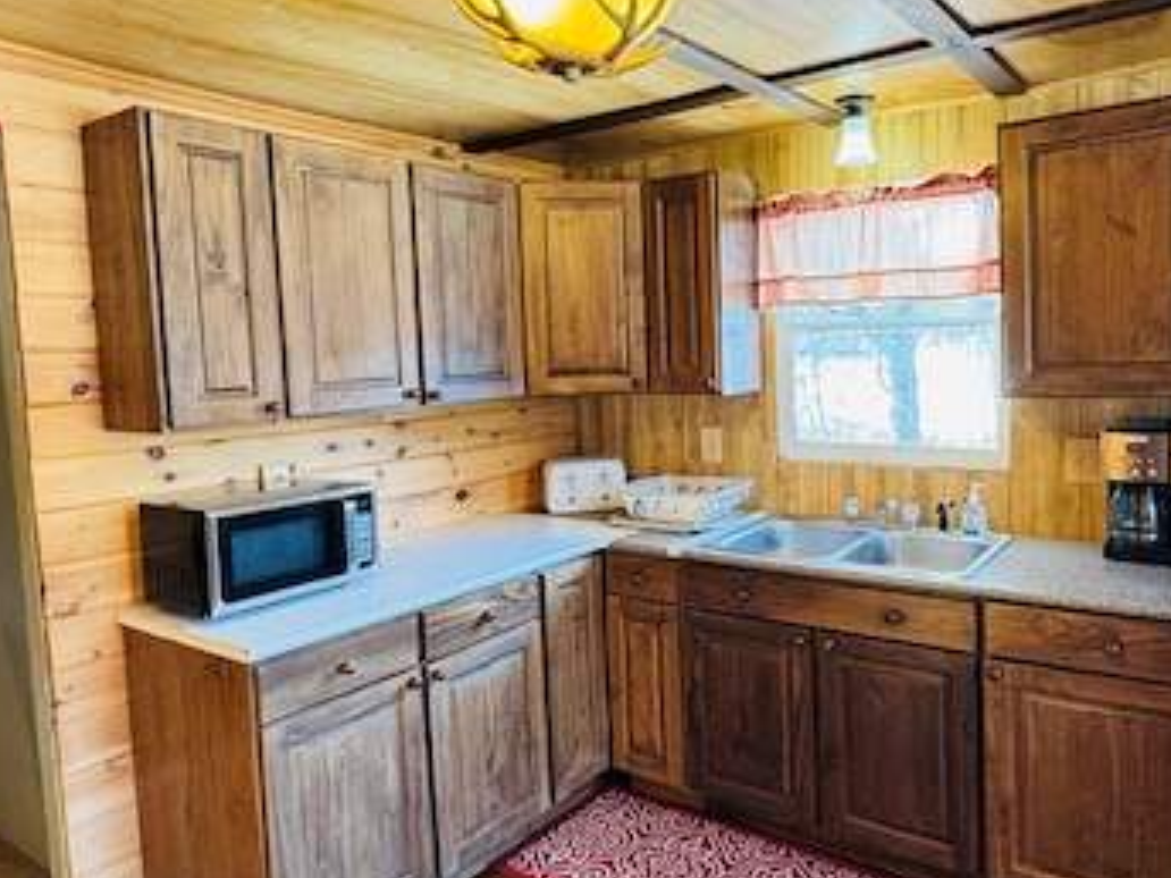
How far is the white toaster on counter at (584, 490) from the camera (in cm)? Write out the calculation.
Edges: (541, 486), (626, 486)
Real size ≈ 32.7 cm
Size in pixels = 626 - 541 = 85 px
Focal length ≈ 890 px
Depth = focal length * real size / size in pixels = 890 * 32.7 / 85 = 342.4 cm
